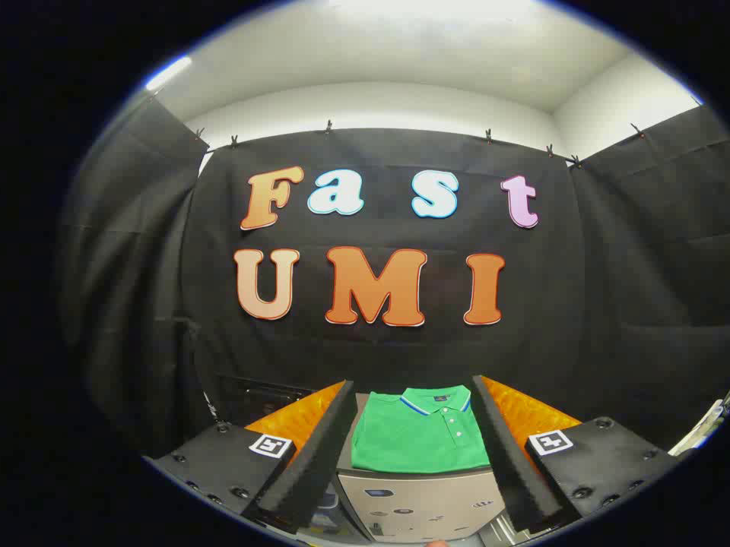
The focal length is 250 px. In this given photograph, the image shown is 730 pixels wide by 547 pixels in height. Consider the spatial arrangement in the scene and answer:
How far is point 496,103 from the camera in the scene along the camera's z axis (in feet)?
3.84

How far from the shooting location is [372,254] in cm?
90.0

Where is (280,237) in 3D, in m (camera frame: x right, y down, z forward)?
(-0.341, -0.162, 0.931)

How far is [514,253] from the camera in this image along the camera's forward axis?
0.88 metres

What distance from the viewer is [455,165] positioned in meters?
0.94

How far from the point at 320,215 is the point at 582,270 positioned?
1253mm

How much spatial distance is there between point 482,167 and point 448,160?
16.8 cm

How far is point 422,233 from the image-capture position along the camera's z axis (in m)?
0.90

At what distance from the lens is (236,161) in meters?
0.99

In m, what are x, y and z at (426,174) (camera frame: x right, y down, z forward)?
(0.242, -0.483, 0.931)

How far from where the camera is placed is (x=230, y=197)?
970 mm

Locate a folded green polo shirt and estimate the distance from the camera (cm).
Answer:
(417,434), 36.7 cm

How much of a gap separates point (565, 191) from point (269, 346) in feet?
5.48

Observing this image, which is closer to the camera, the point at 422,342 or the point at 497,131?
the point at 422,342

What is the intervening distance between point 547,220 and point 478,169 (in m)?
0.43

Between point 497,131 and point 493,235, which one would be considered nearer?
point 493,235

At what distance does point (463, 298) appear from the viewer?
871mm
